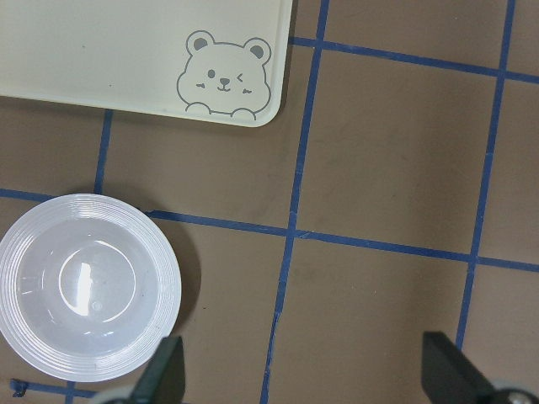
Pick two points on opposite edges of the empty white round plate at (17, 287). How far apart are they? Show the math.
Actual size ≈ 22.6 cm
Opposite edges: (90, 194), (90, 381)
Size in the image = 381 − 194 = 187 px
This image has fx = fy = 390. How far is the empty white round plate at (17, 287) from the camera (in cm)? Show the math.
Depth = focal length × actual size ÷ size in the image = 390 × 22.6 ÷ 187 = 47.1 cm
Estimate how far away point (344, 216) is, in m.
0.497
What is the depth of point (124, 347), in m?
0.475
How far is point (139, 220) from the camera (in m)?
0.459
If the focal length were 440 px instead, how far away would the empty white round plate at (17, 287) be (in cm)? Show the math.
Depth = focal length × actual size ÷ size in the image = 440 × 22.6 ÷ 187 = 53.2 cm
